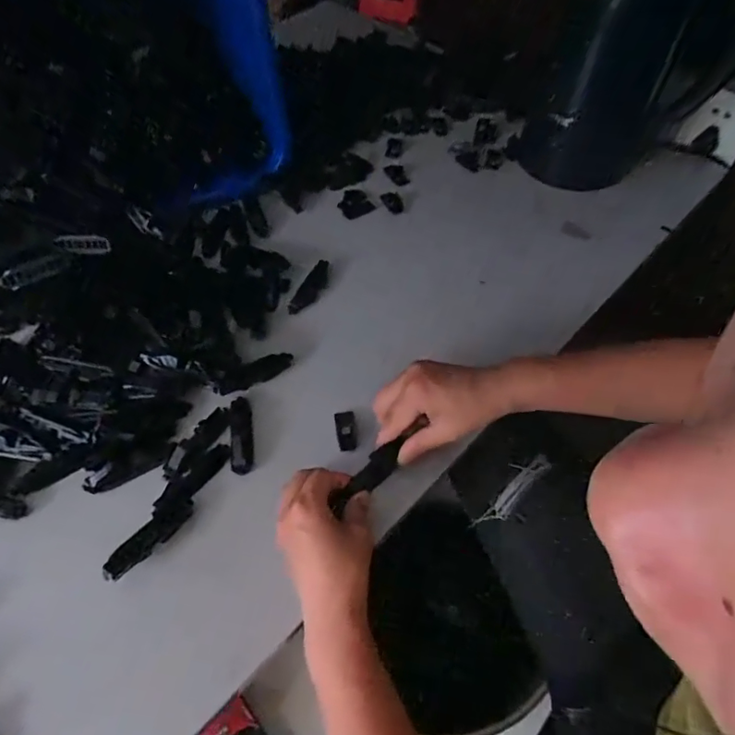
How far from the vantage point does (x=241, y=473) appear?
46.4cm

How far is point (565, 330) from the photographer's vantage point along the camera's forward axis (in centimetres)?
62.3

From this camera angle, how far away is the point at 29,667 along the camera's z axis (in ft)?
1.280

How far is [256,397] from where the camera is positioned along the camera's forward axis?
20.15 inches

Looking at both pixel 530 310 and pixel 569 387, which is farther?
pixel 530 310

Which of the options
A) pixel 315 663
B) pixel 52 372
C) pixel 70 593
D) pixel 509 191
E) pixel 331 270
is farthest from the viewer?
pixel 509 191

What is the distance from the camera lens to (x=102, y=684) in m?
0.387

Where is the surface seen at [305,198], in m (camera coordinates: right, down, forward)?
(-0.080, -0.218, 0.675)

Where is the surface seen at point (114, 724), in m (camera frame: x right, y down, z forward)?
(-0.184, 0.260, 0.369)

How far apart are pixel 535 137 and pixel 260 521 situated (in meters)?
0.657

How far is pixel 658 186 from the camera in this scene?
2.214ft

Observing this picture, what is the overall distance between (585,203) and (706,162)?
0.183m

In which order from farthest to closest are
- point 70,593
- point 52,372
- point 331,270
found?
point 331,270 > point 52,372 > point 70,593

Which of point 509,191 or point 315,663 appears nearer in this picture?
point 315,663

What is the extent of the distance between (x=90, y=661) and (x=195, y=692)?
8.6cm

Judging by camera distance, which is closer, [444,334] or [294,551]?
[294,551]

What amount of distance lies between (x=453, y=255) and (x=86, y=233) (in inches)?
17.06

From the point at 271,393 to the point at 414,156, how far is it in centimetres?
41.9

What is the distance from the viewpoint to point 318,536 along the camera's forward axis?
374 millimetres

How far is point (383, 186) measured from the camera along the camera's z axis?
2.284 ft

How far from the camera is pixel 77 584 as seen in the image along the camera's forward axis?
42.6 centimetres

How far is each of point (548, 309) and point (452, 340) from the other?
127 mm

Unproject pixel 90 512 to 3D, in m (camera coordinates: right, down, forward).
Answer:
(-0.245, 0.129, 0.454)
